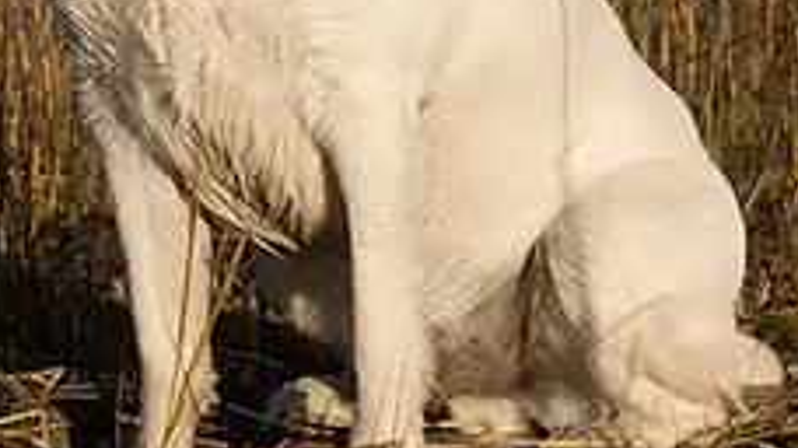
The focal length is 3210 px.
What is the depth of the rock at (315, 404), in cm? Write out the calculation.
Opposite edges: (266, 402), (355, 414)
Actual size ≈ 12.0 cm
Size in the image = √((355 − 266)² + (414 − 402)²) = 90 px
Distance from the camera = focal length × actual size / size in the image = 3210 × 12.0 / 90 = 428.0 cm
